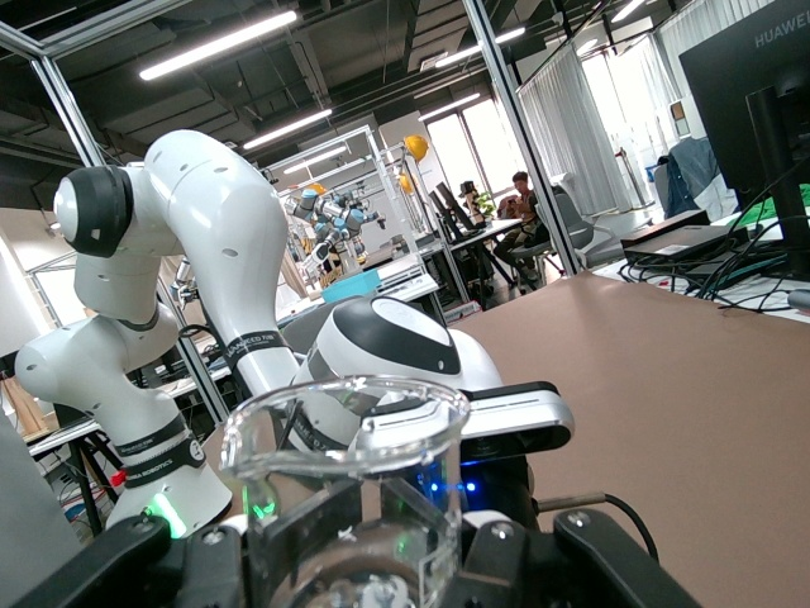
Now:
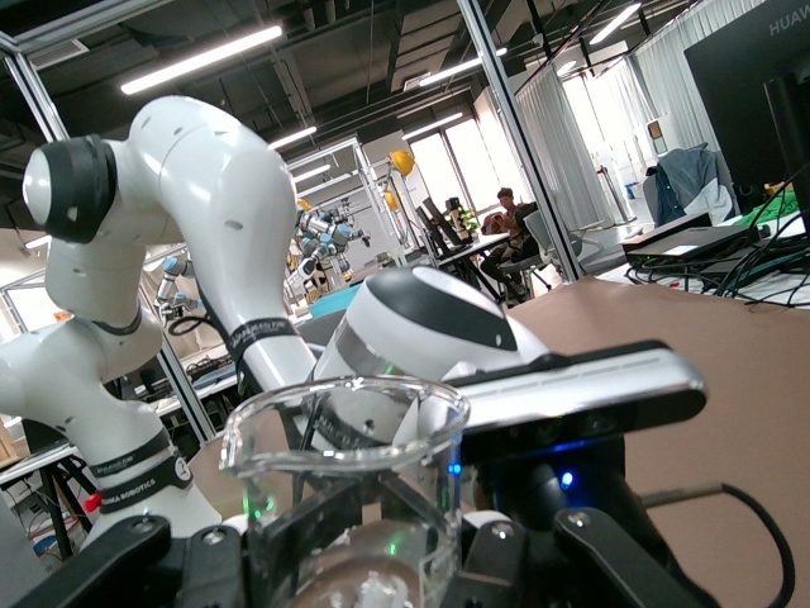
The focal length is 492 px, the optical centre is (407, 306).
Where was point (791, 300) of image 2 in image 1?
[762, 305]
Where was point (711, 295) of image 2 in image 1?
[693, 297]
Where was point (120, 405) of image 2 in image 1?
[141, 393]
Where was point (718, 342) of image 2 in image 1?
[687, 346]
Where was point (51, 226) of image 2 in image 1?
[78, 243]
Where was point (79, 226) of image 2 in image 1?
[101, 243]
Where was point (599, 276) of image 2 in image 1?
[596, 271]
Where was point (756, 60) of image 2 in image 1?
[743, 69]
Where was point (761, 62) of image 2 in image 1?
[747, 72]
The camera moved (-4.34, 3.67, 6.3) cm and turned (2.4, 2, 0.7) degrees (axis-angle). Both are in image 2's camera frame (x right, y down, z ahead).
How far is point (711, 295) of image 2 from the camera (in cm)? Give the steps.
Match in image 1: (693, 297)
Lens distortion: small
With the camera's turn undone = (693, 297) rotated by (-2.4, -2, -0.7) degrees = (670, 314)
Disparity in x = 670 - 711 = -41 px
Pixels from centre = 670 - 407 = 263 px
Depth = (focal length · move right - pixels from centre · move ahead) / disparity = (492 · (-4.34) - 263 · 6.3) / (-41) = (-2135.28 - 1656.9) / (-41) = -3792.18 / (-41) = 92.5 cm
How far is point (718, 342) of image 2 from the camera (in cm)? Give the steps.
Match in image 1: (687, 346)
Lens distortion: small
With the camera's turn undone = (687, 346) rotated by (-2.4, -2, -0.7) degrees = (666, 363)
Disparity in x = 666 - 718 = -52 px
Pixels from centre = 666 - 407 = 259 px
Depth = (focal length · move right - pixels from centre · move ahead) / disparity = (492 · (-4.34) - 259 · 6.3) / (-52) = (-2135.28 - 1631.7) / (-52) = -3766.98 / (-52) = 72.4 cm
